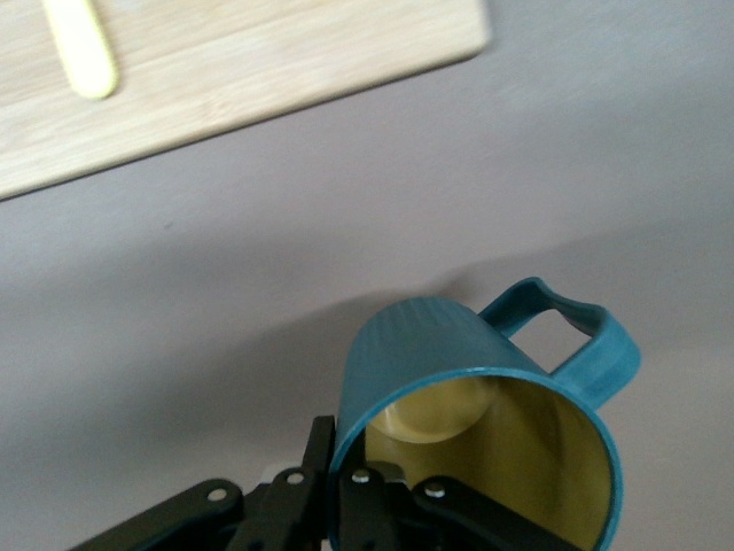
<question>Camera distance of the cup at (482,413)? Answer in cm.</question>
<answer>I'd estimate 21.0 centimetres.</answer>
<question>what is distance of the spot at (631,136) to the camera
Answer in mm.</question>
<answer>Somewhere near 244 millimetres.</answer>
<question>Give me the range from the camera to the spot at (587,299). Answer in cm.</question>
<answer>The spot at (587,299) sits about 26.8 centimetres away.</answer>
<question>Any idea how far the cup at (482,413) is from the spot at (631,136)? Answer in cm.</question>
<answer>I get 17.4 centimetres.</answer>
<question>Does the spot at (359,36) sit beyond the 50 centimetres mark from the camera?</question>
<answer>No</answer>
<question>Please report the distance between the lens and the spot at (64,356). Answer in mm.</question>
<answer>280 millimetres, roughly.</answer>
